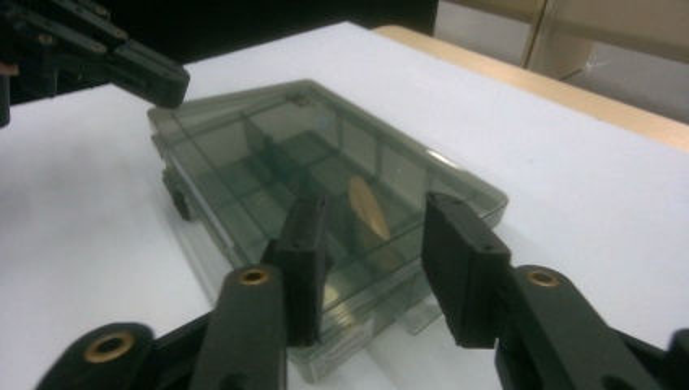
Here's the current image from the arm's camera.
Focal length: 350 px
Input: Let me know the depth of the lid @ (268, 138). Answer in millimeters. Digits only.
Output: 253
Input: camera to the point at (114, 213) distance pls
Answer in millimeters. Digits only.
Output: 257
Input: Looking at this photo, what's the depth of the point at (236, 70) in millimeters? Digits only.
Output: 438
Input: What's the camera's distance to the point at (218, 23) in millimeters? Digits only.
Output: 733
Input: closer to camera: the point at (129, 281) or the point at (616, 36)?
Output: point at (129, 281)
Input: What's the range from the camera to the point at (255, 160) in millimeters? Digits only.
Output: 295
Input: What distance is the point at (244, 83) from the camera at in millimeters? Digits only.
Output: 412
